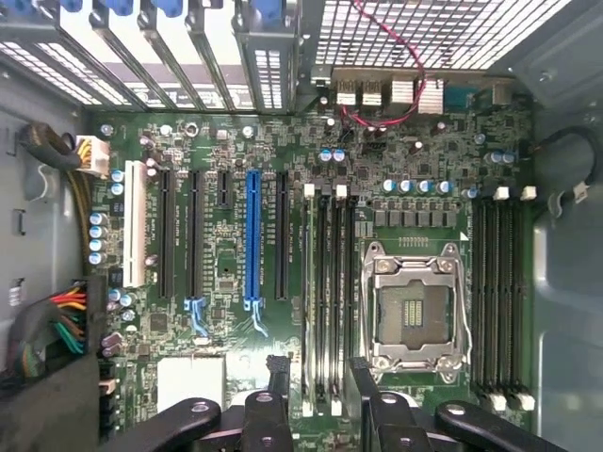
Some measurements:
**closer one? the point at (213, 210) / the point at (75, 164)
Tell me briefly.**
Going with the point at (75, 164).

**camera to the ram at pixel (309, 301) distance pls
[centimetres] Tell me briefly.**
Looks like 26.8 centimetres.

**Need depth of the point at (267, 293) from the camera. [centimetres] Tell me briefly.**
About 26.8 centimetres from the camera.

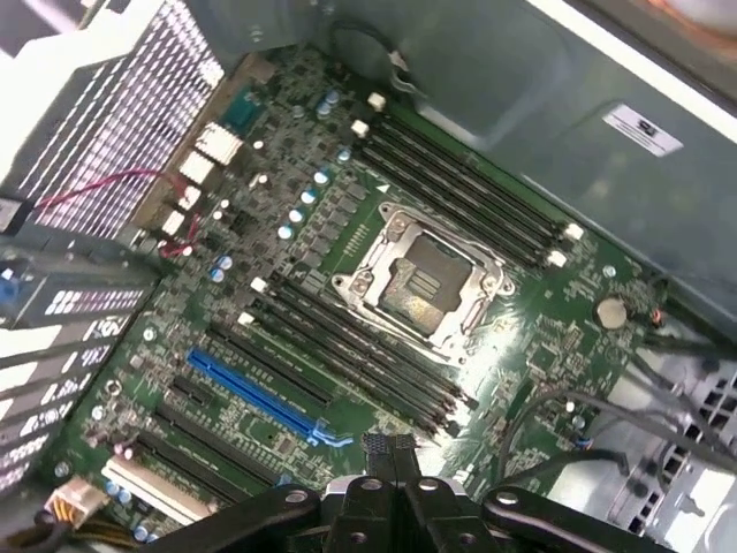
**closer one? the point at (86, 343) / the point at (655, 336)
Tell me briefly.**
Going with the point at (86, 343).

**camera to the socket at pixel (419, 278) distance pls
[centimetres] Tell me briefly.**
Looks like 29.4 centimetres.

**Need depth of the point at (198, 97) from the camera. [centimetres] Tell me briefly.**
About 24.6 centimetres from the camera.

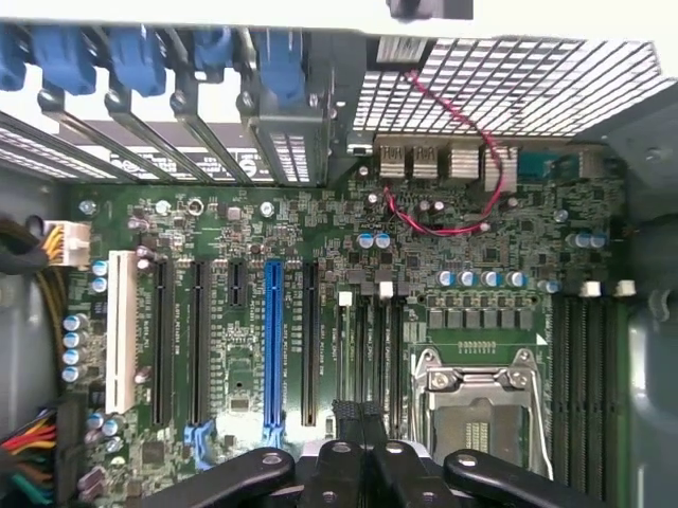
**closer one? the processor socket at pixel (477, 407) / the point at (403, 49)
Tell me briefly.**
Going with the point at (403, 49).

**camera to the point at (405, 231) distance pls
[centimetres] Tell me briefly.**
Looks like 24.2 centimetres.

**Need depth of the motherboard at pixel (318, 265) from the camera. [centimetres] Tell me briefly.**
About 23.3 centimetres from the camera.

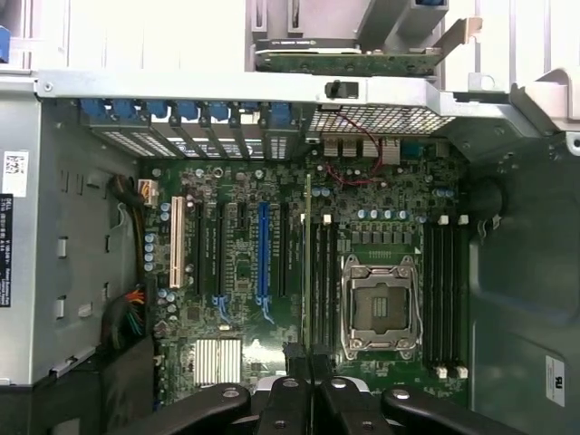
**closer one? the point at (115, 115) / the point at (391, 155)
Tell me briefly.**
Going with the point at (115, 115).

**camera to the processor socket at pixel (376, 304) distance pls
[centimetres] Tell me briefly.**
Looks like 35.4 centimetres.

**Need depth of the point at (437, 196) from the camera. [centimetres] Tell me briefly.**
About 36.1 centimetres from the camera.

